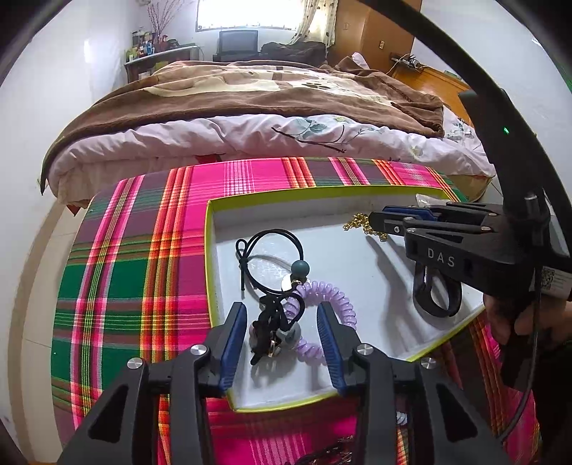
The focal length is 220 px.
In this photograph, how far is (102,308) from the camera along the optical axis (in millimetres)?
129

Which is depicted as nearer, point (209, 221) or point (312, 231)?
point (209, 221)

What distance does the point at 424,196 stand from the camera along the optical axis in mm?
193

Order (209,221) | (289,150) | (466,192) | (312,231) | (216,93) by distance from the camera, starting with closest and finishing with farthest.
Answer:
(209,221)
(312,231)
(289,150)
(216,93)
(466,192)

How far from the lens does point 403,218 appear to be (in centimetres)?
14.0

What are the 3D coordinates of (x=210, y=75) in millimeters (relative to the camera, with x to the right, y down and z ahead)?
(-291, -696, 636)

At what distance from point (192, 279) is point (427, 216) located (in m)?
0.194

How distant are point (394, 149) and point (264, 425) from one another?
66.8 centimetres

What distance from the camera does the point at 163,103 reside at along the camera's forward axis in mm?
485

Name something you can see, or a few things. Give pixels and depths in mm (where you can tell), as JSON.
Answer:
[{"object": "teal bead", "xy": [299, 270], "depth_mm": 154}, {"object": "plaid-covered table", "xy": [142, 250], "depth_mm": 167}, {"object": "purple coil hair tie", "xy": [332, 297]}, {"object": "black ring-shaped clip", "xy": [434, 297]}, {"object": "brown blanket", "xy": [250, 89], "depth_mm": 633}, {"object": "knotted black tie", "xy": [266, 322]}]

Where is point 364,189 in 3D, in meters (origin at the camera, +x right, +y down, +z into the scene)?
(0.079, -0.059, 0.198)

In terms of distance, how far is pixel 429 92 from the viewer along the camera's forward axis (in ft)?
3.623

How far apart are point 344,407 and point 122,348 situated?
0.526ft

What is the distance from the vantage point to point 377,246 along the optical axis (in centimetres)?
19.3

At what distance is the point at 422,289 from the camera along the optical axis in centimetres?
15.3

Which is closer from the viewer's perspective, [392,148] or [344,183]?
[344,183]

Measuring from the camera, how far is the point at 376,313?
154 mm

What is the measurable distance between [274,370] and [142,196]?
0.221 m
